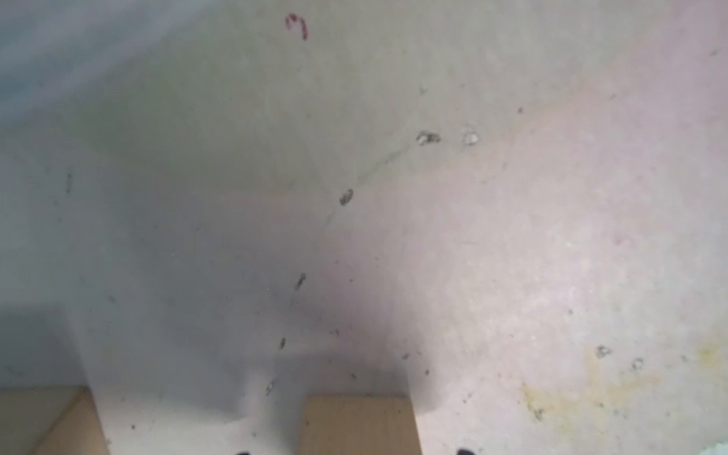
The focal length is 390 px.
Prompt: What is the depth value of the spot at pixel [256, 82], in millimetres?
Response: about 78 mm

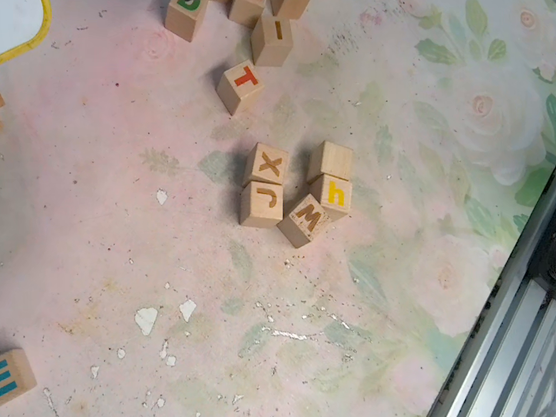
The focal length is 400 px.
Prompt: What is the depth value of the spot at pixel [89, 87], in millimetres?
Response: about 332 mm

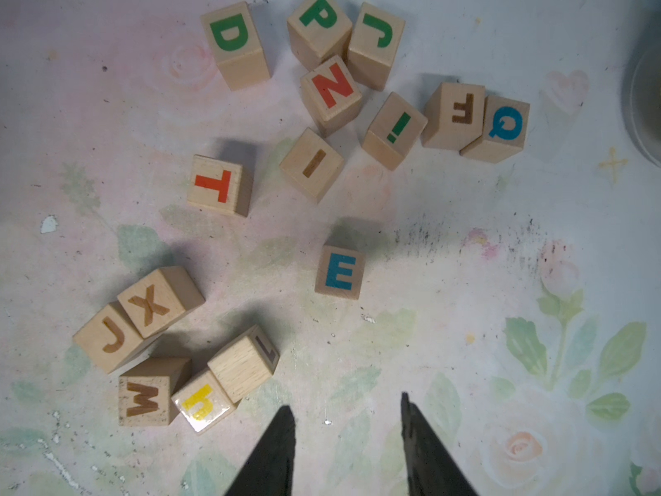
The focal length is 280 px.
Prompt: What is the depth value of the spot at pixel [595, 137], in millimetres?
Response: about 217 mm

